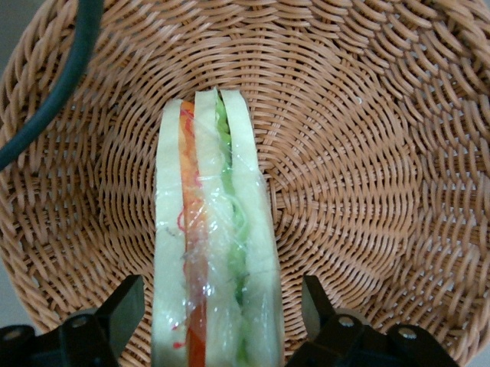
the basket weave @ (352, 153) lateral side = Right.
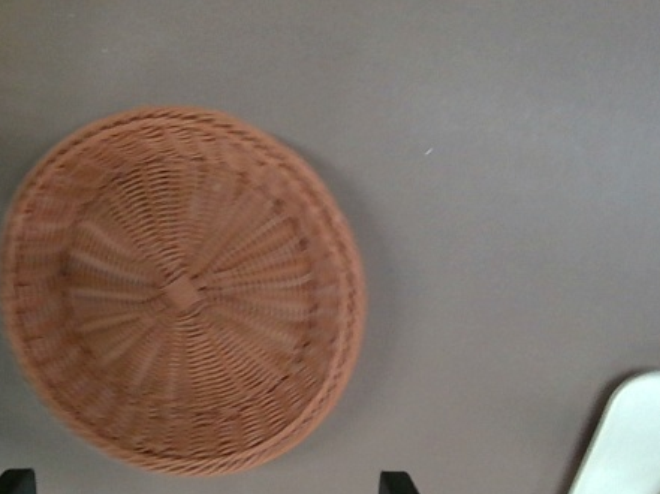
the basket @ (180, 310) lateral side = Left.
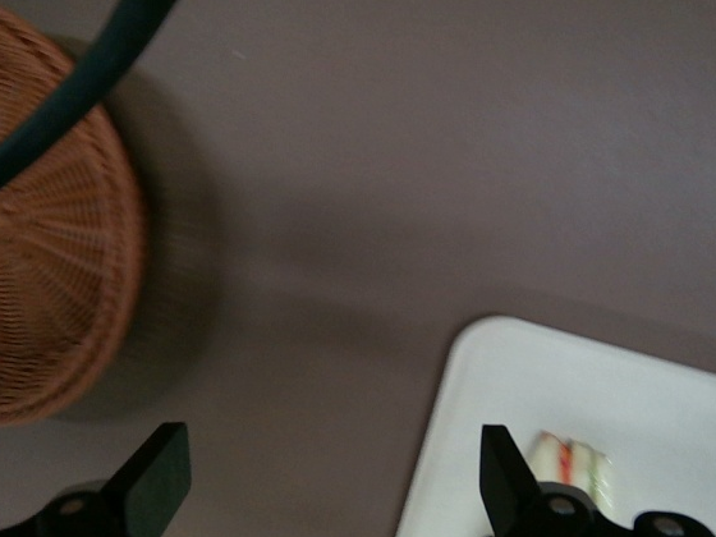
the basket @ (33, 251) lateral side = Left.
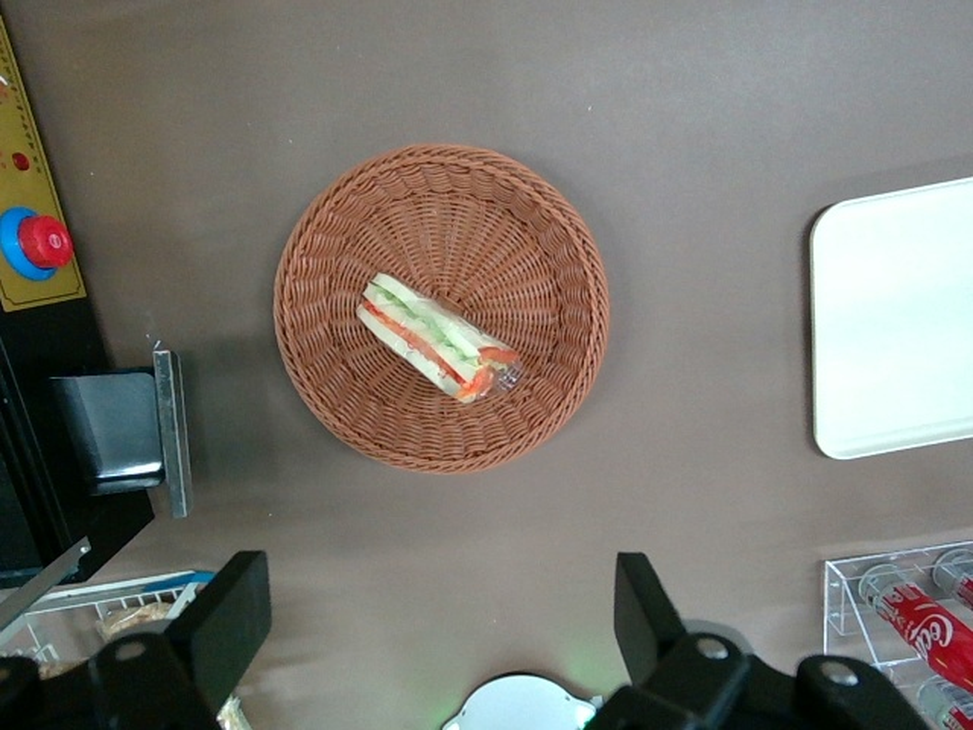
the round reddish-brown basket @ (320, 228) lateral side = Left.
